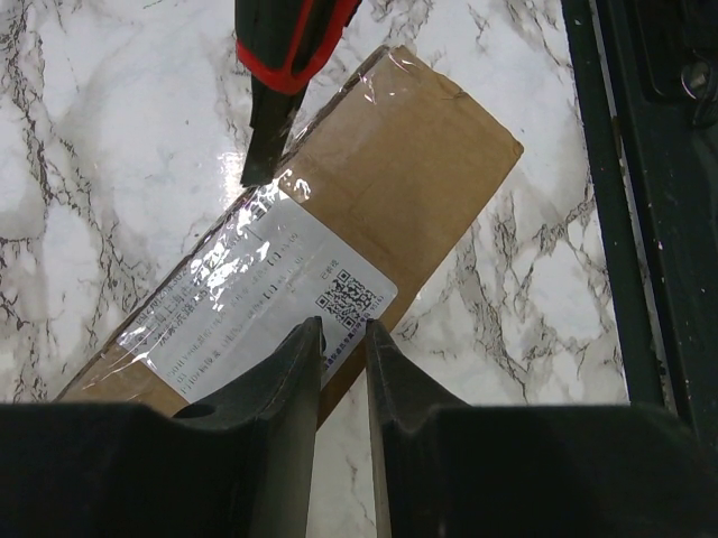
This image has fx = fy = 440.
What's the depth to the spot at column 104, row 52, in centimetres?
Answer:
23.7 centimetres
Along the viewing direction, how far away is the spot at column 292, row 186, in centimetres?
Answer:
15.9 centimetres
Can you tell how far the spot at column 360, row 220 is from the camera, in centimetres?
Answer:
16.1 centimetres
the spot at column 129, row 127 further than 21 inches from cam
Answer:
no
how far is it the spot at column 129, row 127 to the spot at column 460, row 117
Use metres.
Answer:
0.173 metres
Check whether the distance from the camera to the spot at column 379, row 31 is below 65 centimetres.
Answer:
yes
